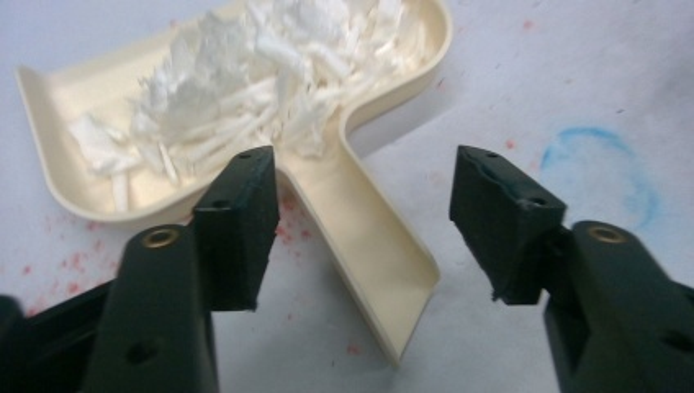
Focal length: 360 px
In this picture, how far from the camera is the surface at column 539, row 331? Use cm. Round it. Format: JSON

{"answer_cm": 12}

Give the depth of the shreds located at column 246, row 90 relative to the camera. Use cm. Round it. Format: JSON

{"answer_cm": 14}

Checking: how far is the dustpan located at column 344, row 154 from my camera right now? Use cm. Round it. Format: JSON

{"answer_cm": 14}

